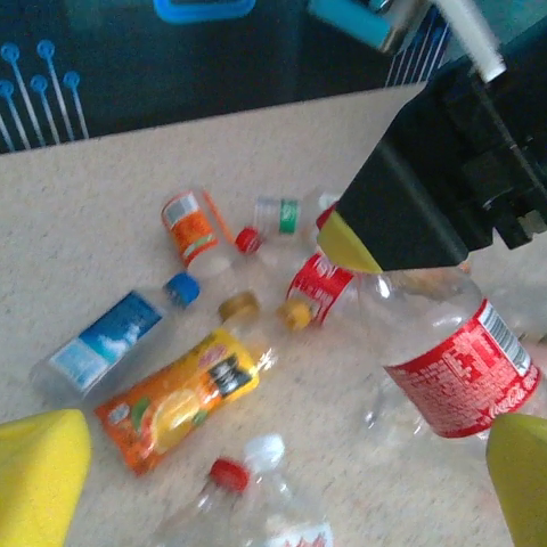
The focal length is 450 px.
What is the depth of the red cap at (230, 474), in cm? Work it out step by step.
Real size ~ 3.0 cm
Endpoints: (212, 467), (248, 482)
Size in the image = sqrt((248 - 212)**2 + (482 - 467)**2) = 39 px
Distance = focal length * real size / size in the image = 450 * 3.0 / 39 = 34.6 cm
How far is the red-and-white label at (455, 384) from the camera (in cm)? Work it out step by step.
Real size ~ 5.8 cm
Endpoints: (418, 410), (519, 343)
Size in the image = sqrt((519 - 418)**2 + (410 - 343)**2) = 121 px
Distance = focal length * real size / size in the image = 450 * 5.8 / 121 = 21.6 cm
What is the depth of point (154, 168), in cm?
58.1
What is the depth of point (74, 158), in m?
0.574
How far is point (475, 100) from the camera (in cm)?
13.7
